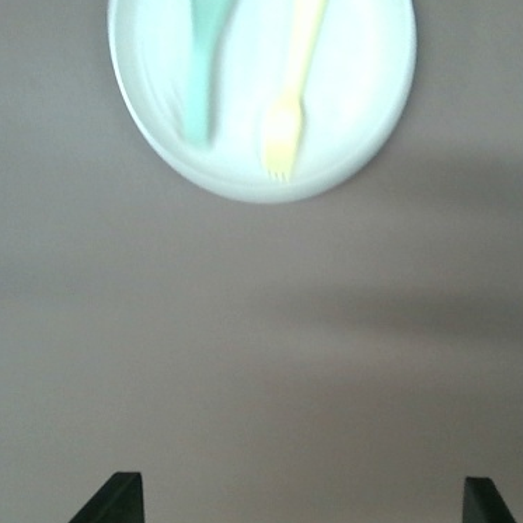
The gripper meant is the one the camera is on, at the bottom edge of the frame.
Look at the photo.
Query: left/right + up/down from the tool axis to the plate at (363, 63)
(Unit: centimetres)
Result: 2.8 cm right, 20.7 cm up
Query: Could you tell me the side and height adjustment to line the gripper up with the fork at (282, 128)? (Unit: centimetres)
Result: 2.9 cm left, 16.5 cm up
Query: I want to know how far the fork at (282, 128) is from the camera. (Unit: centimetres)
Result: 38.2 cm
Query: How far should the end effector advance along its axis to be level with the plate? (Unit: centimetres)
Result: 22.7 cm
